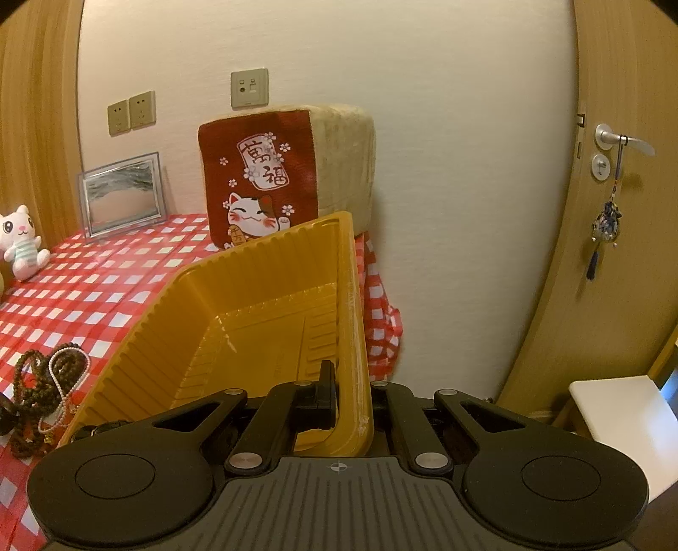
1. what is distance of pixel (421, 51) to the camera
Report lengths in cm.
48.0
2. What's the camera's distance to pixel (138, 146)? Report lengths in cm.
61.2
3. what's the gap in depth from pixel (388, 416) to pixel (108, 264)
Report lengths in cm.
39.1
